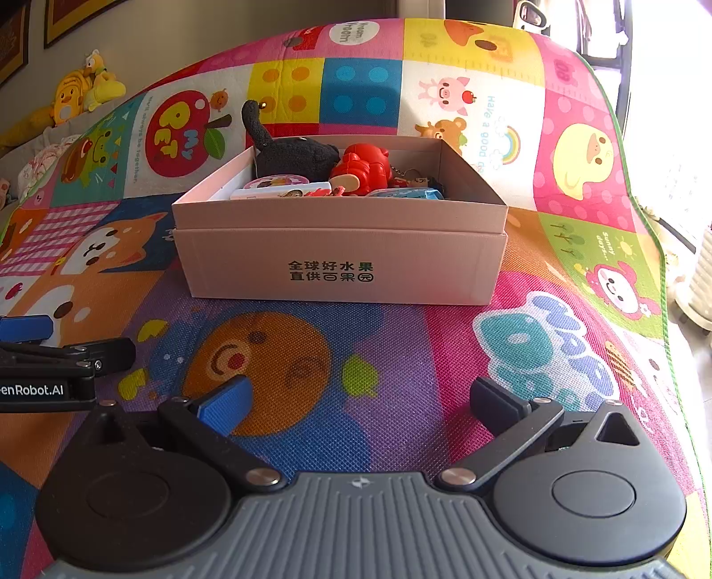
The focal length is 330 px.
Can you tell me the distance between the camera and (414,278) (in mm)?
191

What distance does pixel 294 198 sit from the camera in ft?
0.540

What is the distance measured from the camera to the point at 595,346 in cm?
17.8

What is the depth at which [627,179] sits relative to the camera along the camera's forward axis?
380mm

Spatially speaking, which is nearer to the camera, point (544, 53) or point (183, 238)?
point (183, 238)

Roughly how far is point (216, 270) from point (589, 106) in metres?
0.522

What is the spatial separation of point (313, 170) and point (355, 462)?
9.42 inches

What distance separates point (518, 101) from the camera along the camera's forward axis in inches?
13.73

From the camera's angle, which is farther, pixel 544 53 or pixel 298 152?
pixel 544 53

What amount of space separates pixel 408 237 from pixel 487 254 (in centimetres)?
4.8

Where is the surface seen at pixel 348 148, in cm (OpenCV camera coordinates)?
(-1.1, -14.2, 28.7)

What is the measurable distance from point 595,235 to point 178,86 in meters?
0.645

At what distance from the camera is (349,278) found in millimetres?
192

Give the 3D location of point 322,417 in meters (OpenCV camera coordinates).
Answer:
(-0.017, 0.053, 0.143)

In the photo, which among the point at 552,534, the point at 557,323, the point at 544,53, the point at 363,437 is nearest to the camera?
the point at 552,534

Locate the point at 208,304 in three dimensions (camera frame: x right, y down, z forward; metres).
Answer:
(-0.100, 0.003, 0.203)

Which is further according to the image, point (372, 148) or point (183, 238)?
point (372, 148)

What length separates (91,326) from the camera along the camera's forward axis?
18.4 cm

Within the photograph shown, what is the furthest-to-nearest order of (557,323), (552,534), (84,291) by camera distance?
1. (84,291)
2. (557,323)
3. (552,534)

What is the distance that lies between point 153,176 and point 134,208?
62 mm

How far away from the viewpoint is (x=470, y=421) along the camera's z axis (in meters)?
0.139

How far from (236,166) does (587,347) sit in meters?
0.300

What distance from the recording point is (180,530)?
38 mm
